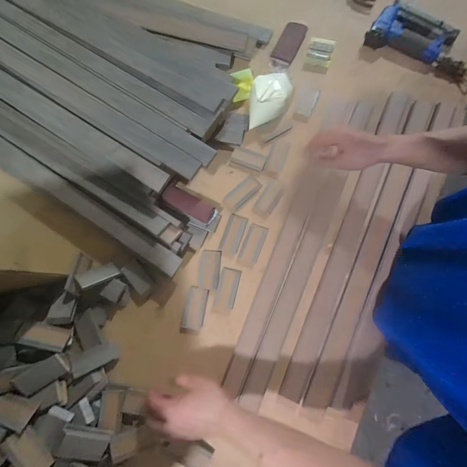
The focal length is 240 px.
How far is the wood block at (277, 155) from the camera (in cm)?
55.5
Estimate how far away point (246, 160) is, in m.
0.558
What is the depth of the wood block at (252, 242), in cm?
52.0
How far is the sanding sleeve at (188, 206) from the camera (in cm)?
52.3
